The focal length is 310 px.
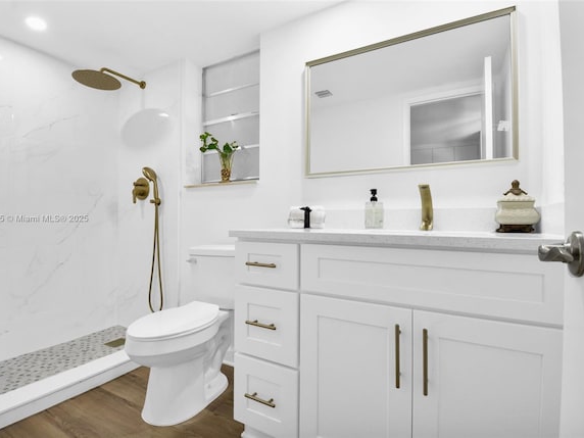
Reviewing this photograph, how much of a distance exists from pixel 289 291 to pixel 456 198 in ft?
3.03

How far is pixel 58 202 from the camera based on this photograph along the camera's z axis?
7.73 feet

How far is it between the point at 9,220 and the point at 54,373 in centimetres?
110

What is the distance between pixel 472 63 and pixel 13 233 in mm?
2996

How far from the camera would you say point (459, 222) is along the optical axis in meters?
1.46

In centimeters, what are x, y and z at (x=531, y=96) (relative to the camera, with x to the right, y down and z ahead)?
(103, -53, 136)

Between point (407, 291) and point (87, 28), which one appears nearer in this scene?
point (407, 291)

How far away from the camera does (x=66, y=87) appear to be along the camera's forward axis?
2.40 metres

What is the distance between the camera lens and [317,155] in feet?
5.97

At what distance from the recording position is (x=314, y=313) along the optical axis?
1.15 meters

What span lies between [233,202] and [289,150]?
55cm

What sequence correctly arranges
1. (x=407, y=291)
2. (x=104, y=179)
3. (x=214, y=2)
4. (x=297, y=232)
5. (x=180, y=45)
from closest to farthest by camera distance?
(x=407, y=291) < (x=297, y=232) < (x=214, y=2) < (x=180, y=45) < (x=104, y=179)

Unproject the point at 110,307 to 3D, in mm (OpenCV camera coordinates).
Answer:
(-1592, 779, 2660)

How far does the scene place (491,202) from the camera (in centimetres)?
142

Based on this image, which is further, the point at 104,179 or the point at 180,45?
the point at 104,179

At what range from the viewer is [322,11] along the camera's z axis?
1825 millimetres

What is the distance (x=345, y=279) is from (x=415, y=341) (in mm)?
289

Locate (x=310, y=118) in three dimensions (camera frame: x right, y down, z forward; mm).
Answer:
(110, -594, 1832)

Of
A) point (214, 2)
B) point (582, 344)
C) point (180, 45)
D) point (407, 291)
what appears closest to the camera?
point (582, 344)

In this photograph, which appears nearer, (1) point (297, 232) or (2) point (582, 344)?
(2) point (582, 344)

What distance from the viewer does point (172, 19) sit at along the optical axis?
194 cm

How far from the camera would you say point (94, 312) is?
8.36ft

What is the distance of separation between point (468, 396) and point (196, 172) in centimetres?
220
